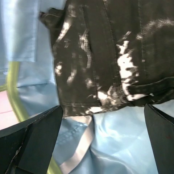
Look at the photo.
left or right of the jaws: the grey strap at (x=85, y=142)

Left.

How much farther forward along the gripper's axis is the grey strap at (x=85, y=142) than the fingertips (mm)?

26 millimetres.

